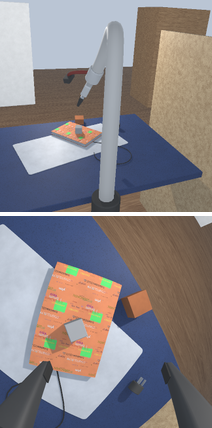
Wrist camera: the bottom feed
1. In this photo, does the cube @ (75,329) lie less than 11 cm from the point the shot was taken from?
no
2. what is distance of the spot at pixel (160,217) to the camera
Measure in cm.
I'd say 115.7 cm.
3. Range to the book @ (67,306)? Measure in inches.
The book @ (67,306) sits about 9.7 in away.
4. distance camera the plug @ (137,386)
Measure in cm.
Depth: 29.7 cm.
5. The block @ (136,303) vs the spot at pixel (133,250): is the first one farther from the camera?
no
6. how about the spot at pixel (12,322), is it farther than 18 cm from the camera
yes
